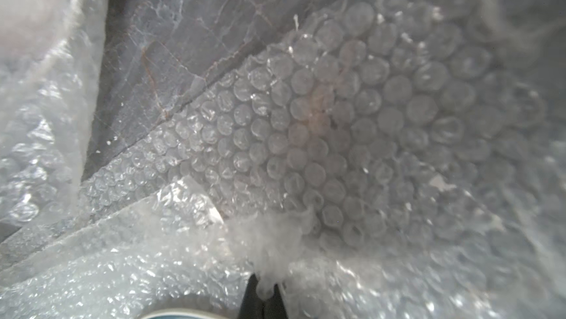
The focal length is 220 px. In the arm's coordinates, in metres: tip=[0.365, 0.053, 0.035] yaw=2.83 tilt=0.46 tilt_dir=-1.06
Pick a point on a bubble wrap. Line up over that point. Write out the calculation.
Bubble wrap: pixel (31, 84)
Where the gripper would land: (280, 261)
Gap right in the image ≈ -0.125 m
Gap up in the image ≈ 0.083 m
Image right, in the arm's axes = (cos(yaw), sin(yaw)) = (cos(2.83), sin(2.83)) = (-0.952, 0.307)
Image up, in the arm's axes = (-sin(yaw), cos(yaw)) = (-0.307, -0.952)
Move = gap right × image right + gap up × image up = -0.125 × (-0.952, 0.307) + 0.083 × (-0.307, -0.952) = (0.094, -0.117) m
Target = tip + move = (0.365, 0.053) + (0.094, -0.117) = (0.459, -0.064) m
Length of the move = √(0.094² + (-0.117)²) = 0.150 m
Already lined up (within 0.02 m)? 0.150 ≥ 0.02, so no
